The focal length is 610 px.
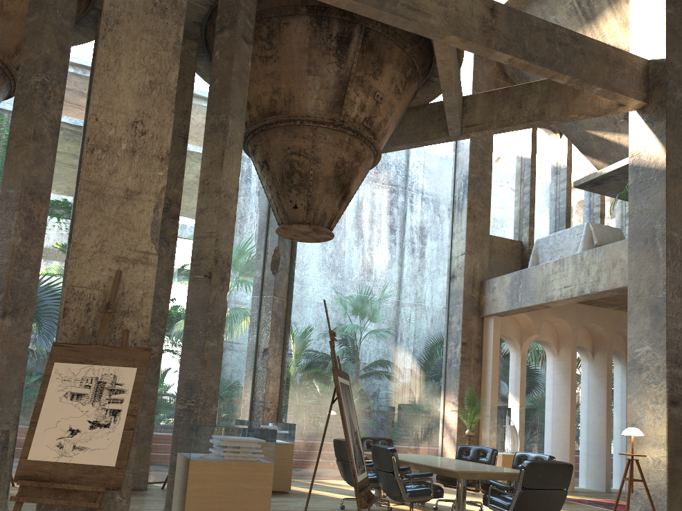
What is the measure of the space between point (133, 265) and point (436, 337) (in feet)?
162

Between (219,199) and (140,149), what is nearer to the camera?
(140,149)

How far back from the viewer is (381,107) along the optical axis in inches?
332

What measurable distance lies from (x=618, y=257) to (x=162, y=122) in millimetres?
6933

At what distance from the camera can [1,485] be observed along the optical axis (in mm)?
5323

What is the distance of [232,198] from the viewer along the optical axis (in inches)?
267

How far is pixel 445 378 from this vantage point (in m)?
12.0

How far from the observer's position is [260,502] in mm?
5037

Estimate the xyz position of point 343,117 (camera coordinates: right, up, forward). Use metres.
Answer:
(0.04, 1.76, 8.12)

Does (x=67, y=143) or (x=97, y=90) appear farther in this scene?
(x=67, y=143)

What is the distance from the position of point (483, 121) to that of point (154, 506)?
23.9 feet

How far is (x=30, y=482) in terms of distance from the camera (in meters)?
3.63

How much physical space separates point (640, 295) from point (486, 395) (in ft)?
13.9

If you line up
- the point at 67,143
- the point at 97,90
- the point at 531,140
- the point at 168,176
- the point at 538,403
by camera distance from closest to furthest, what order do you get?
the point at 97,90
the point at 168,176
the point at 531,140
the point at 67,143
the point at 538,403

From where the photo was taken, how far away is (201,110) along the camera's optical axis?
153 feet

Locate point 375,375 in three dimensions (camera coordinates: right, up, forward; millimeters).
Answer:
(2941, -10128, 50760)

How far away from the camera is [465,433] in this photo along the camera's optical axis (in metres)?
10.9

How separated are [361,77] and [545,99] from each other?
306 cm

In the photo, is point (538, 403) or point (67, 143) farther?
point (538, 403)

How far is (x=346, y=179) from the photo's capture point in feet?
27.6

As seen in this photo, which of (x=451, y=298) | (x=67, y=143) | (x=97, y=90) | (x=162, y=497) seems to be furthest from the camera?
(x=67, y=143)

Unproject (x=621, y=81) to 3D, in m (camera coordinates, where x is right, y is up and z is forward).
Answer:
(3.76, 2.30, 8.54)

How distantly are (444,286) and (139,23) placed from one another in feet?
176
